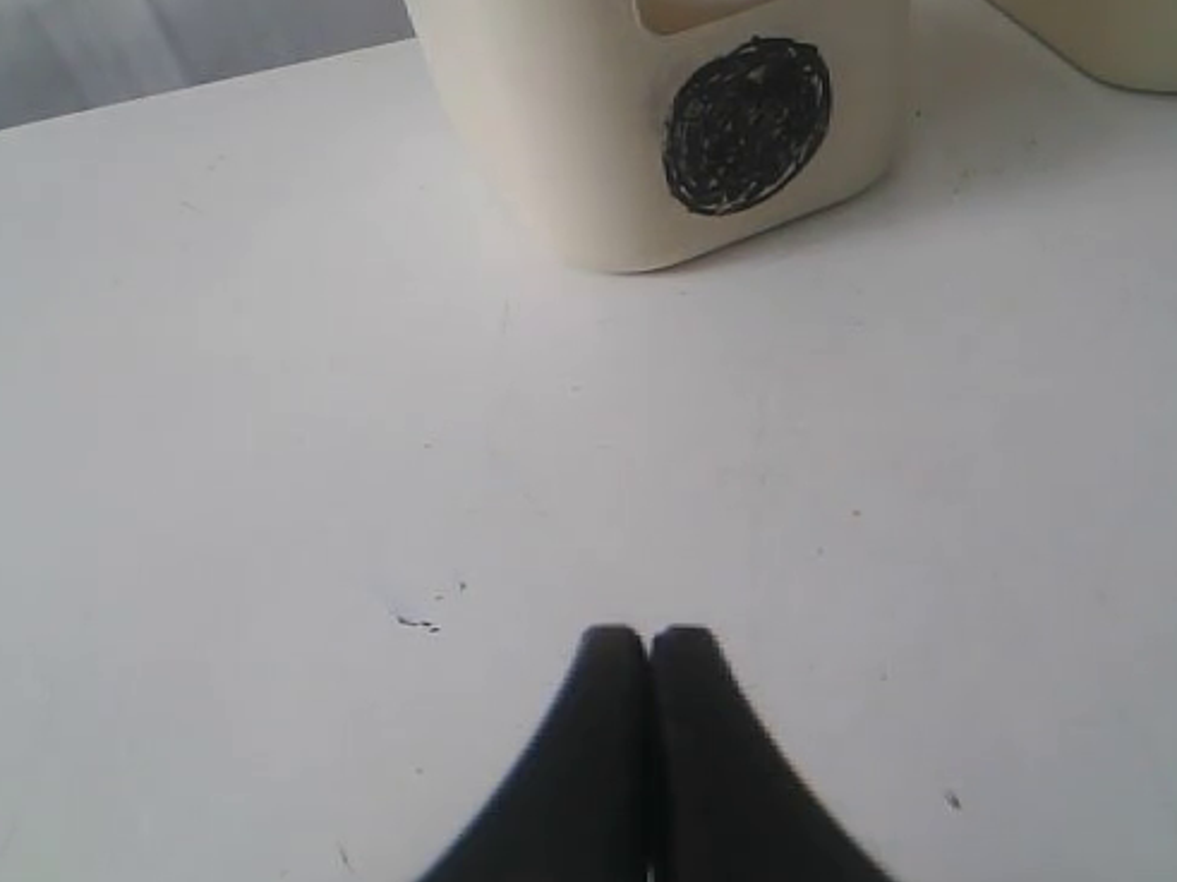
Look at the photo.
the black scribbled circle at (x=749, y=116) - width:
0.069m
d(the black scribbled circle at (x=749, y=116), the circle bin at (x=660, y=113)):
0.036m
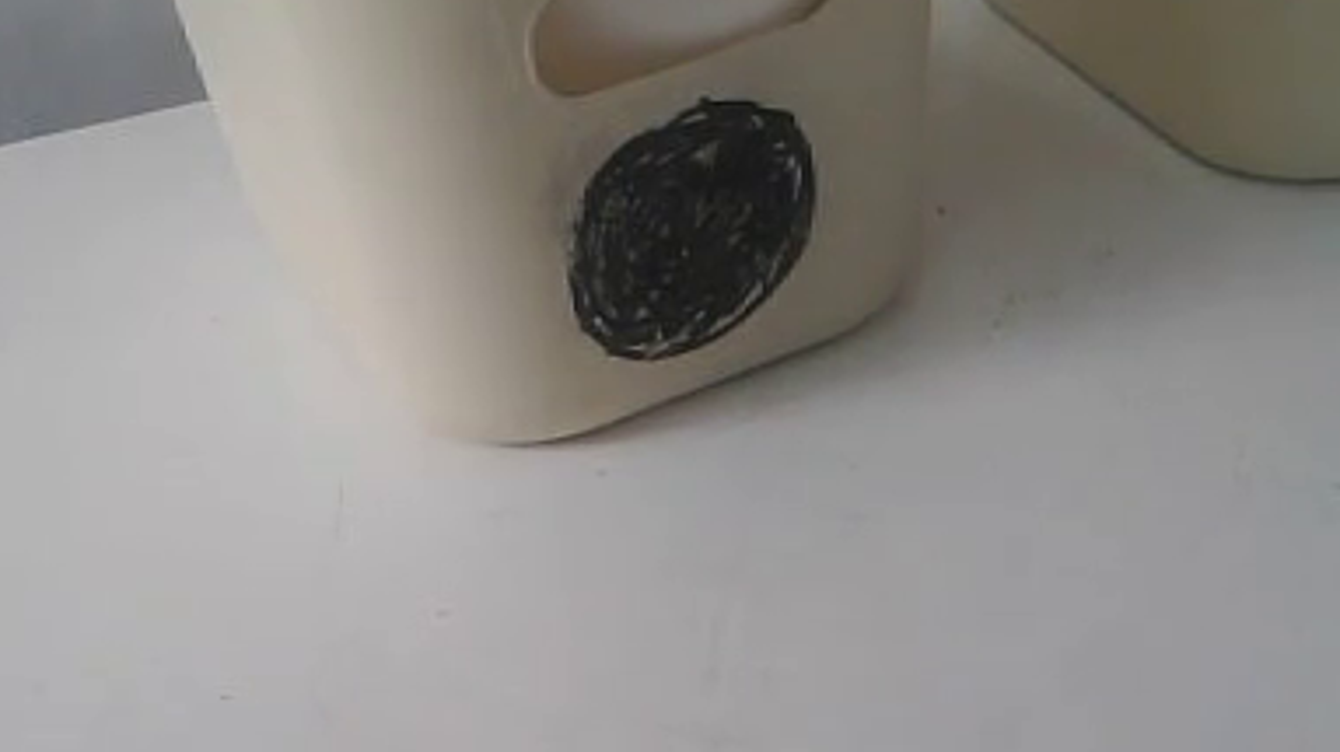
d(the black scribbled circle at (x=694, y=222), the circle bin at (x=554, y=246)):
0.038m
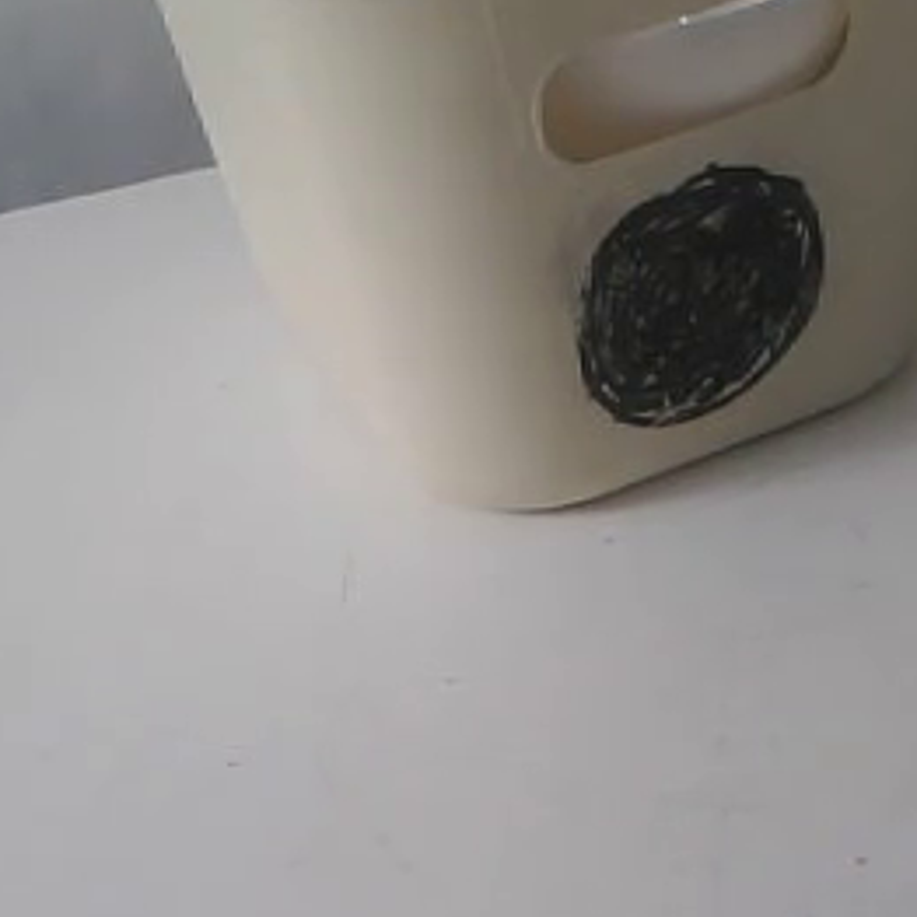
d(the black scribbled circle at (x=701, y=288), the circle bin at (x=572, y=299)):
0.035m
